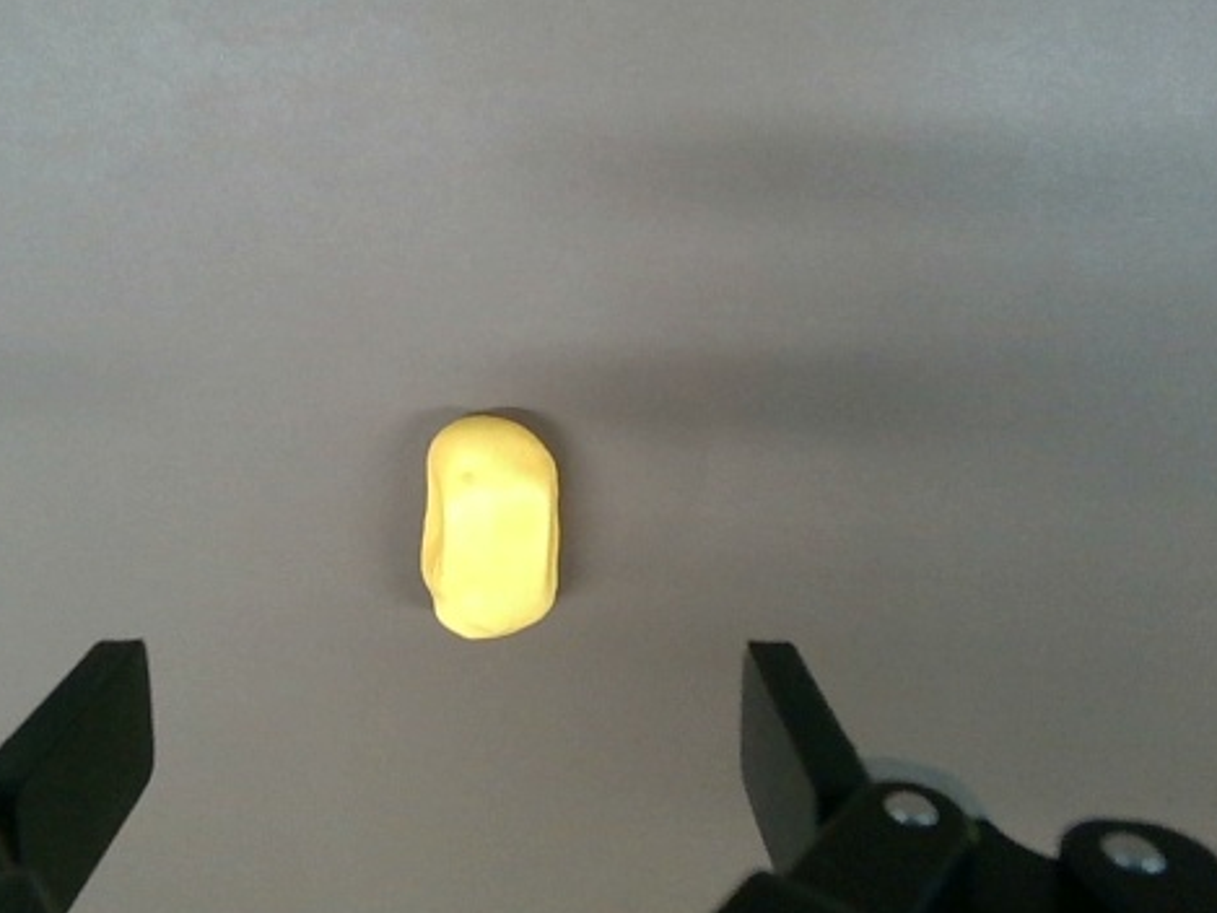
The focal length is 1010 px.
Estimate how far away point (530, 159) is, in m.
0.40
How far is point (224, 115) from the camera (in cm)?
39.9
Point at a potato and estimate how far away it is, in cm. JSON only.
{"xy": [496, 525], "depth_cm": 38.2}
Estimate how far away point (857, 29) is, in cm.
38.3
